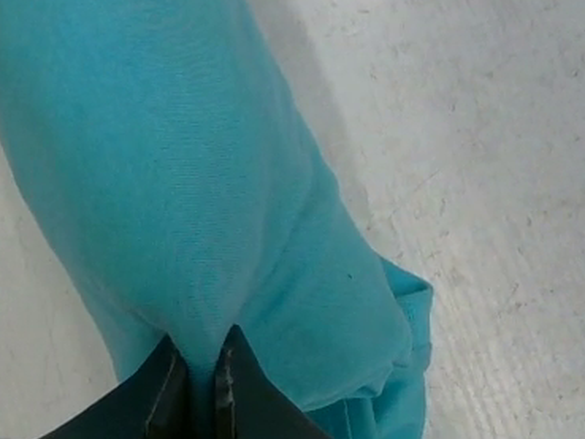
Quick one: depth of pixel (576, 208)? (in centimetres) Round it. -> 21 cm
From where this photo was taken, how far away is pixel (64, 290)? (in centimetres) Round it. -> 22 cm
From where the camera sits, does pixel (441, 133) lie nearer than pixel (230, 67)? Yes or no? -> no
For my depth test, please say which of pixel (224, 373) and pixel (438, 305) is the farther object. -> pixel (438, 305)
Work out how far pixel (441, 133) is from pixel (224, 373). (in centimetres) Round it. -> 13 cm
Where along the depth axis is pixel (550, 35), counting from the camera? (in centimetres) Round it. -> 22 cm
